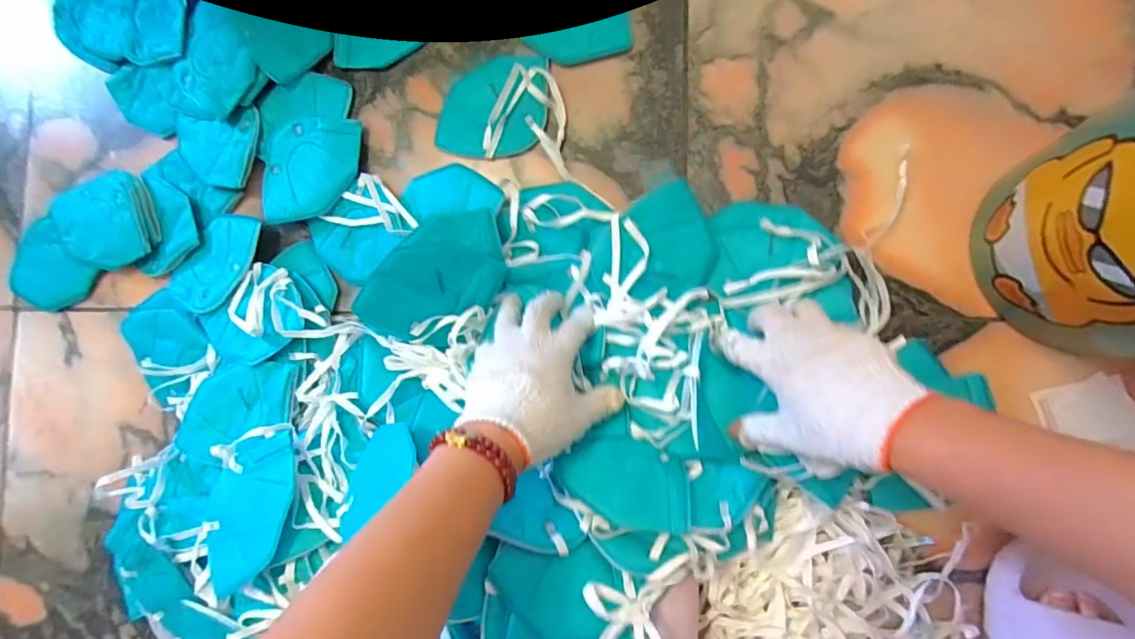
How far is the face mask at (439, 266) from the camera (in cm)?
46.8
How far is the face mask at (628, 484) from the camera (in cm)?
40.7
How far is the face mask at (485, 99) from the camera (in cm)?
51.0
